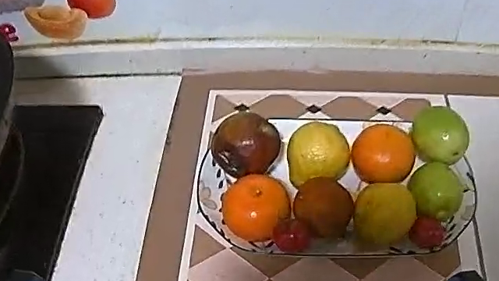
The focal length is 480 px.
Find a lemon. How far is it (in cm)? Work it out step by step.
Pixel: (318, 153)
Opposite edges: (287, 157), (348, 146)
Size in the image = sqrt((348 - 287)^2 + (157 - 146)^2) = 62 px
Real size: about 6.0 cm
Distance = focal length * real size / size in the image = 480 * 6.0 / 62 = 46.5 cm
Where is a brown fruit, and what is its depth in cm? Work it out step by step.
Pixel: (323, 206)
Opposite edges: (294, 197), (351, 217)
Size in the image = sqrt((351 - 294)^2 + (217 - 197)^2) = 60 px
Real size: about 5.4 cm
Distance = focal length * real size / size in the image = 480 * 5.4 / 60 = 43.2 cm
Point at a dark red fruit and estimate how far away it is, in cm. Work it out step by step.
Pixel: (245, 144)
Opposite edges: (218, 125), (271, 165)
Size in the image = sqrt((271 - 218)^2 + (165 - 125)^2) = 66 px
Real size: about 6.3 cm
Distance = focal length * real size / size in the image = 480 * 6.3 / 66 = 45.8 cm
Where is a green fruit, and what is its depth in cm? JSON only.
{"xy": [440, 136], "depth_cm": 42.9}
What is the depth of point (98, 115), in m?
0.570
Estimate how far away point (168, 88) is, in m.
0.593
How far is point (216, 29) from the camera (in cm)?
56.8
